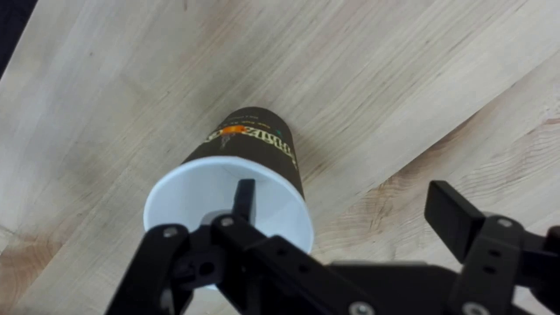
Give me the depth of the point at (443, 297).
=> 8.5 cm.
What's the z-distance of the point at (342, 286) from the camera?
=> 7.7 cm.
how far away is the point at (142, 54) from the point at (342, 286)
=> 22.0 cm.
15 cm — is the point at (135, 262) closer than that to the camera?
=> Yes.
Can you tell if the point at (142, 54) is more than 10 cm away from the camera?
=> Yes.
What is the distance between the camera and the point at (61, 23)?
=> 22.5 cm.
